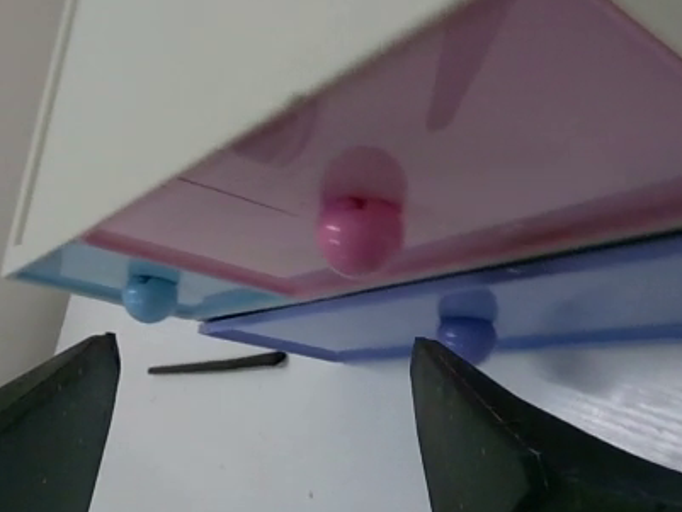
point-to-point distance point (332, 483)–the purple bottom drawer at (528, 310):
157 millimeters
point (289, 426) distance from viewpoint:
346 millimeters
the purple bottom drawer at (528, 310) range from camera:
194 millimeters
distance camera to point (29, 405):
97 millimeters
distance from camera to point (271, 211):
147 millimeters
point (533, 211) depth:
134 millimeters
